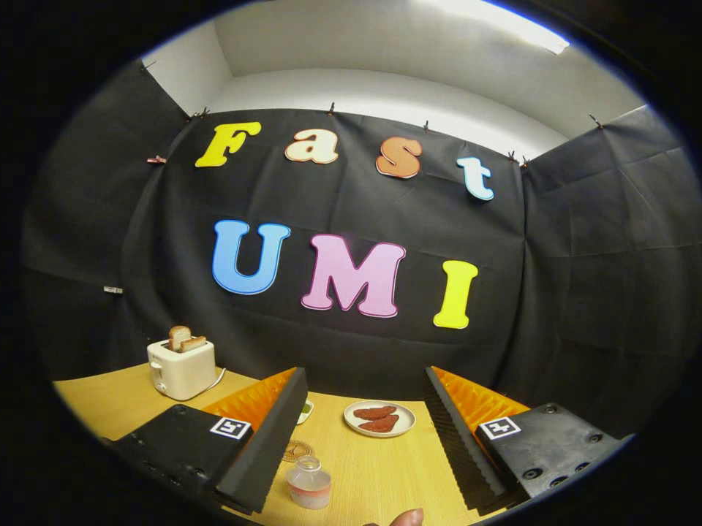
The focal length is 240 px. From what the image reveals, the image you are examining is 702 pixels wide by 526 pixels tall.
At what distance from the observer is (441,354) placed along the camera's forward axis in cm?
78.3

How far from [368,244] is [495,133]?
1136mm

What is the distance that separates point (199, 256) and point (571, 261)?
1.488m

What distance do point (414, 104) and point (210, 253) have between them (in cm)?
133.7

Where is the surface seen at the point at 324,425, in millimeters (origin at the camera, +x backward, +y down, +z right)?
(-444, 443, -75)

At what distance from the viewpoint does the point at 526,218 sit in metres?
0.902

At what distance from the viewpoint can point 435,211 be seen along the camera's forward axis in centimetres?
87.6

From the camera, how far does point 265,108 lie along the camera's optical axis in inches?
38.55

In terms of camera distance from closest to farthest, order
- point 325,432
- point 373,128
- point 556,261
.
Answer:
point 325,432
point 556,261
point 373,128

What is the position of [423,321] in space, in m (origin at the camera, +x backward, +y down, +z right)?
(-0.803, 0.237, 0.255)

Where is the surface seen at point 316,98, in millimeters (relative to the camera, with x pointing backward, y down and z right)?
(-999, -1027, -214)

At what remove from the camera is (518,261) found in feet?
2.800

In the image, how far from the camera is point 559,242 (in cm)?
72.5

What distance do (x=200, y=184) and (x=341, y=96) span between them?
0.890 m

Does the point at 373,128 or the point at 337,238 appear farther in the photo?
the point at 373,128

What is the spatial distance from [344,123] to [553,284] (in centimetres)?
122.2

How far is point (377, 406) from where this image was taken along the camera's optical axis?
1.903ft

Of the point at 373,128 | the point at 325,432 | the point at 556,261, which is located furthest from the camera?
the point at 373,128

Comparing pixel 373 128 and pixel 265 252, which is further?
pixel 373 128

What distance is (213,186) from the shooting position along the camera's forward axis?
2.860 ft

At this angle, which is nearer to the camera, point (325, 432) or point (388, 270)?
point (325, 432)

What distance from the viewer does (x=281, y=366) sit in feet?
2.504

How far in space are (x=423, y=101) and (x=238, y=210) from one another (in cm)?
121.0
